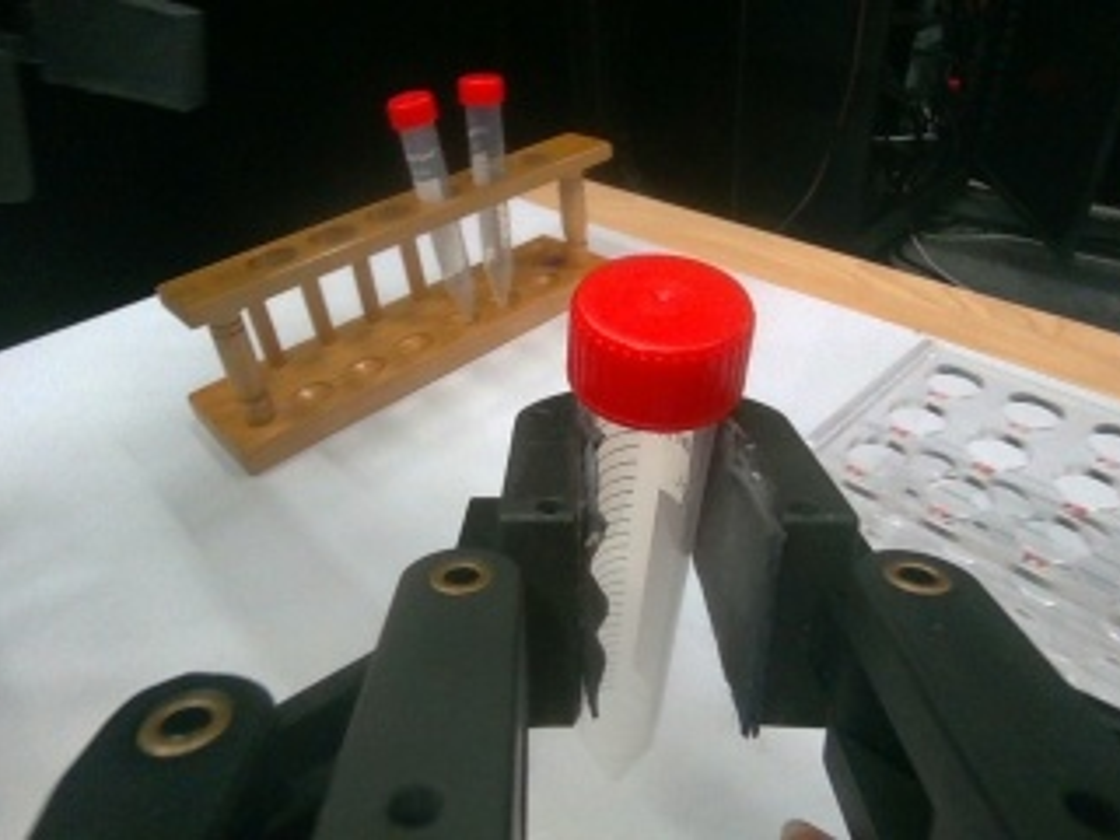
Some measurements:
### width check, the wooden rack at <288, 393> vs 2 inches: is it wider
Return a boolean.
True

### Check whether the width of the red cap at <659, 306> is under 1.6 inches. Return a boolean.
True

